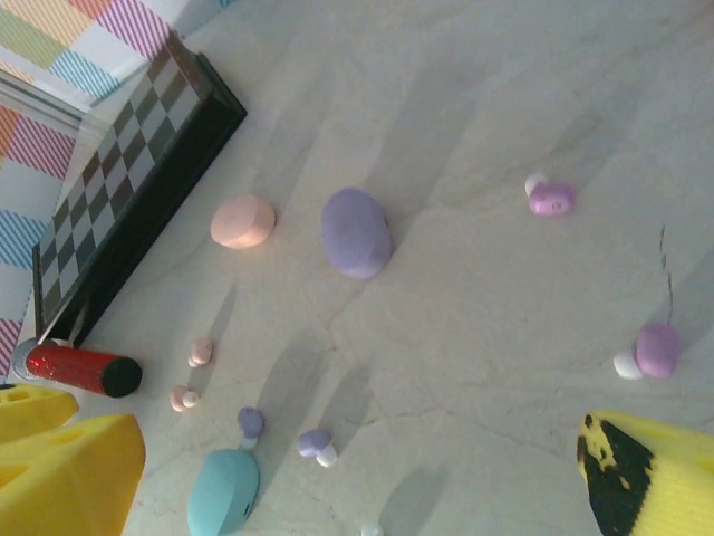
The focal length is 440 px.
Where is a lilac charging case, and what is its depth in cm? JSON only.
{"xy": [355, 231], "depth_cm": 27.2}
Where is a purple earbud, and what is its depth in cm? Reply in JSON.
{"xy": [549, 200], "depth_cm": 21.8}
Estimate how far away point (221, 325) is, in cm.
37.0
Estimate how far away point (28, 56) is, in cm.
68.5
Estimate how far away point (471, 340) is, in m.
0.236
